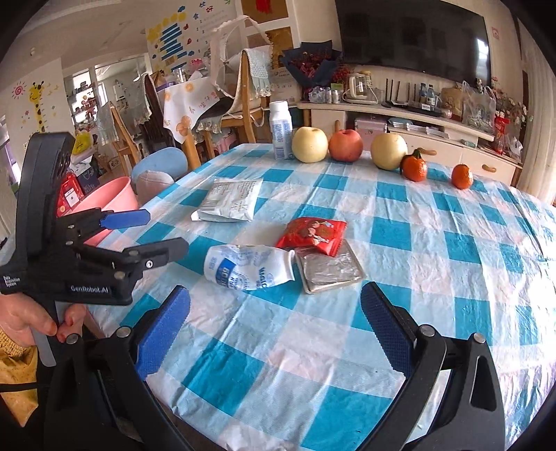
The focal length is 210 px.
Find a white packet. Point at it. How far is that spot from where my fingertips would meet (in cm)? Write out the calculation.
Where the fingertips would meet: at (276, 285), depth ≈ 12.9 cm
White packet: at (234, 266), depth ≈ 21.0 cm
Ahead = object depth - fingertip depth = 21.0 - 12.9 = 8.1 cm
Right of the fingertips ≈ -4.1 cm
Down from the fingertips ≈ 0.4 cm
Distance = √(ahead² + right² + down²) = √(8.1² + (-4.1)² + 0.4²) = 9.1 cm
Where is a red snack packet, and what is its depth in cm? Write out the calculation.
Pixel: (321, 233)
Edge pixels: (285, 230), (341, 239)
Span in pixels = √((341 - 285)² + (239 - 230)²) = 57 px
True span ≈ 6.5 cm
Depth = focal length × true span / span in pixels = 210 × 6.5 / 57 = 23.9 cm
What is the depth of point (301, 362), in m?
0.146
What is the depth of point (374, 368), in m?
0.129
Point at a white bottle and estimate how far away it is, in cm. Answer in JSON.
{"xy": [280, 118], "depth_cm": 41.3}
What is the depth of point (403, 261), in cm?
20.9
